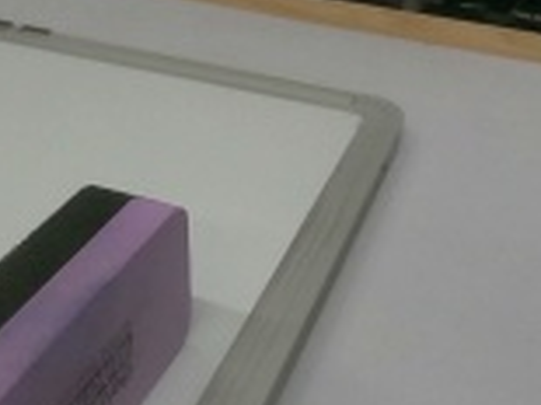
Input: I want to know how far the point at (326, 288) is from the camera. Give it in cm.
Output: Approximately 25.4cm.
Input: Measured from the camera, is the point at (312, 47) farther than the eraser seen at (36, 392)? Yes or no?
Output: yes
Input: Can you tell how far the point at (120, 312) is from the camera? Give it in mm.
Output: Roughly 179mm from the viewpoint.
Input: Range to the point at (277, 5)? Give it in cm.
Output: Somewhere near 53.3cm.
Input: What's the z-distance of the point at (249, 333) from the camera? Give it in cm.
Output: 23.0cm.
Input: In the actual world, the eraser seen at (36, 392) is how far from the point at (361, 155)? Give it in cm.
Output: Looks like 19.6cm.
